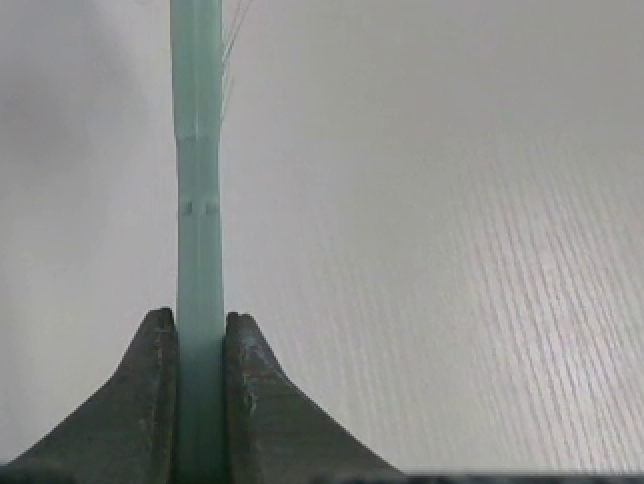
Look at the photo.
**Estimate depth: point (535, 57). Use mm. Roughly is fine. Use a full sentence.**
Relative to the camera, point (535, 57) sits at a depth of 367 millimetres.

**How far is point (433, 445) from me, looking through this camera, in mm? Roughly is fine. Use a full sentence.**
The distance between the camera and point (433, 445) comes out to 348 millimetres.

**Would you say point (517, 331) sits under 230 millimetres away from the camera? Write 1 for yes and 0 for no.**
0

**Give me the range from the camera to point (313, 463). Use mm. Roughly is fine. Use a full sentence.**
From the viewpoint of this photo, point (313, 463) is 87 millimetres away.

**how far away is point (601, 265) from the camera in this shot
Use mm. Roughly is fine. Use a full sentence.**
Point (601, 265) has a depth from the camera of 362 millimetres.

